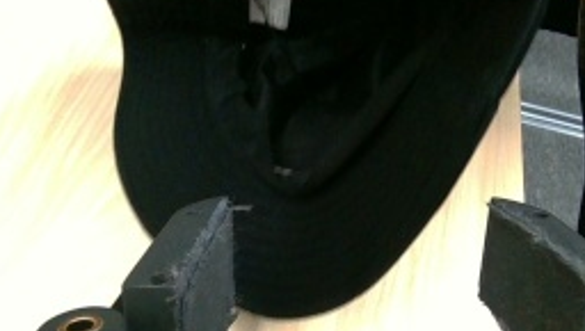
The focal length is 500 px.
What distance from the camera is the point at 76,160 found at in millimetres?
323

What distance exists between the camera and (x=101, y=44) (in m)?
0.401

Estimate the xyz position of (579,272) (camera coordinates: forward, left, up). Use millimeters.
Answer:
(70, -43, -16)

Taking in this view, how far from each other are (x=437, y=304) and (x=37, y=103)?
0.296 metres

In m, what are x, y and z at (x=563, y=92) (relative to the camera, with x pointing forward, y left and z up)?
(1.479, -0.820, 0.221)

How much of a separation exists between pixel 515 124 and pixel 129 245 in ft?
0.946

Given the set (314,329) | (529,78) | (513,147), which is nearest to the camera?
(314,329)

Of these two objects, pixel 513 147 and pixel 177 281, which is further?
pixel 513 147

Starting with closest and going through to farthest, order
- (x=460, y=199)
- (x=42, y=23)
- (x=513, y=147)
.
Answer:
(x=460, y=199) < (x=513, y=147) < (x=42, y=23)

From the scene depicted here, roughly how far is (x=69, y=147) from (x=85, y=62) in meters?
0.086

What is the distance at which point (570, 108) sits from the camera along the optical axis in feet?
4.703

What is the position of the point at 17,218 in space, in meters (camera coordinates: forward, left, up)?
(0.292, 0.159, -0.031)

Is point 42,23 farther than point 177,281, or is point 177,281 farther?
point 42,23

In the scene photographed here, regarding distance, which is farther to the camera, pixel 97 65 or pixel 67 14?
pixel 67 14

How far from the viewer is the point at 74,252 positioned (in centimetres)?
28.0

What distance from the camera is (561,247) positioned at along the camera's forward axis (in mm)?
77

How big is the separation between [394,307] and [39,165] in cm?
23.4

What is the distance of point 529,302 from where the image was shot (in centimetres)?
8.3

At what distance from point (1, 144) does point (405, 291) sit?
27.0cm

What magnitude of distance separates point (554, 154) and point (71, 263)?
1325mm

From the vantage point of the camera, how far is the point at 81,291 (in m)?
0.265

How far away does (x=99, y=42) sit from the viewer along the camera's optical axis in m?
0.403

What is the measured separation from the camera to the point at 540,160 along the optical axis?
1287 millimetres
